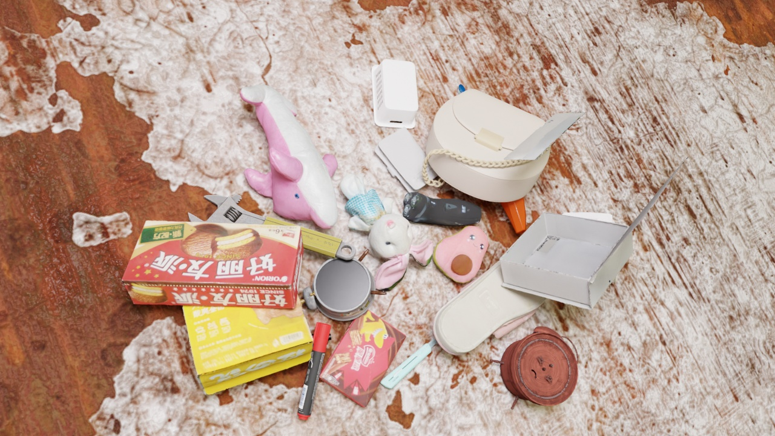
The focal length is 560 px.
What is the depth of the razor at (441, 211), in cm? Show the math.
Edges: (403, 204), (481, 217)
True size parallel to the image plane: about 14.0 cm
Size in the image = sqrt((481 - 403)^2 + (217 - 204)^2) = 79 px
Distance = focal length * true size / size in the image = 560 * 14.0 / 79 = 99.2 cm
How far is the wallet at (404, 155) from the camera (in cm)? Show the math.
Edges: (386, 136), (423, 186)
True size parallel to the image plane: about 11.4 cm
Size in the image = sqrt((423 - 386)^2 + (186 - 136)^2) = 62 px
Distance = focal length * true size / size in the image = 560 * 11.4 / 62 = 103.0 cm
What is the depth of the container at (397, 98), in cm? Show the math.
Edges: (393, 59), (396, 127)
True size parallel to the image plane: about 12.7 cm
Size in the image = sqrt((396 - 393)^2 + (127 - 59)^2) = 68 px
Distance = focal length * true size / size in the image = 560 * 12.7 / 68 = 104.6 cm
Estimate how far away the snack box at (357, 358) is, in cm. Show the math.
Edges: (385, 320), (341, 393)
True size parallel to the image plane: about 13.7 cm
Size in the image = sqrt((385 - 341)^2 + (393 - 320)^2) = 85 px
Distance = focal length * true size / size in the image = 560 * 13.7 / 85 = 90.3 cm
